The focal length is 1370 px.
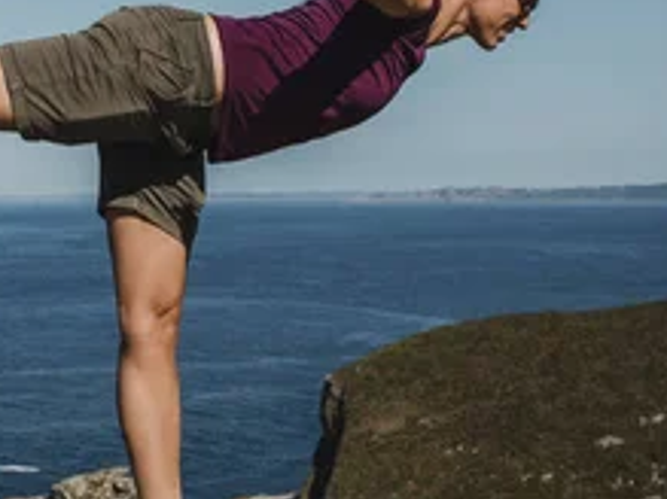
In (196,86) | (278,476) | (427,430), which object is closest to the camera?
(196,86)

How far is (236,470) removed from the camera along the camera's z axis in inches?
1759

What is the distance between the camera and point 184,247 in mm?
5053

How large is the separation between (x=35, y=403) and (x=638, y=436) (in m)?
39.7

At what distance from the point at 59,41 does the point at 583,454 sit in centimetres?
1834

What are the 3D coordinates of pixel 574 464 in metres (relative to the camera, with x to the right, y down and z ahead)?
(3.55, 3.22, 21.59)

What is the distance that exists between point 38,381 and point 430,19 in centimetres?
6054

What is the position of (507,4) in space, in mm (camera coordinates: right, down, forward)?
(581, -836, 4793)

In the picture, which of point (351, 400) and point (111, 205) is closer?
point (111, 205)

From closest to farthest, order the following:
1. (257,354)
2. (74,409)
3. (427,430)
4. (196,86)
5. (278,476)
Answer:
1. (196,86)
2. (427,430)
3. (278,476)
4. (74,409)
5. (257,354)

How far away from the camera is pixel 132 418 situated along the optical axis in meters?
4.97

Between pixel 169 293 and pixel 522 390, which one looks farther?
pixel 522 390

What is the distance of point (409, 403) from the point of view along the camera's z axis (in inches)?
948

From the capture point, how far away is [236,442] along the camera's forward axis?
48947mm

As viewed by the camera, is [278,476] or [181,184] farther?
[278,476]

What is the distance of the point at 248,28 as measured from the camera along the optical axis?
4.60m

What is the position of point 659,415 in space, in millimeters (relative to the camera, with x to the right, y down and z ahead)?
(5049, 2604, 22796)

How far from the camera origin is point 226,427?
5117cm

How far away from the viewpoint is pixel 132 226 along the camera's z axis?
4.90 metres

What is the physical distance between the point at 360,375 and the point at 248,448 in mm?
23563

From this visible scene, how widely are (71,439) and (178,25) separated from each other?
4828 centimetres

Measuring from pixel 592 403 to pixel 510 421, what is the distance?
1.50 metres

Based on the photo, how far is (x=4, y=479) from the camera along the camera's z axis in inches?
1747
